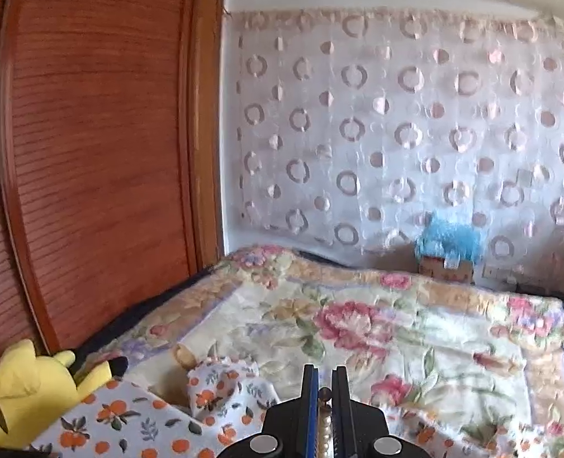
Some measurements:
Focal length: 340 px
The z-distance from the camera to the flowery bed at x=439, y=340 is 925mm.
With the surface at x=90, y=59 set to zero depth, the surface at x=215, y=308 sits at 266mm.
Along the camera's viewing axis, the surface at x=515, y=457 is 433mm out.
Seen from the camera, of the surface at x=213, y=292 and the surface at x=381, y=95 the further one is the surface at x=381, y=95.
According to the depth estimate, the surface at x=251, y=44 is 2000mm from the camera.
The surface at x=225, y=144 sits 2272mm from the camera.
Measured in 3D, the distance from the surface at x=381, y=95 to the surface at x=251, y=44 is 898mm.
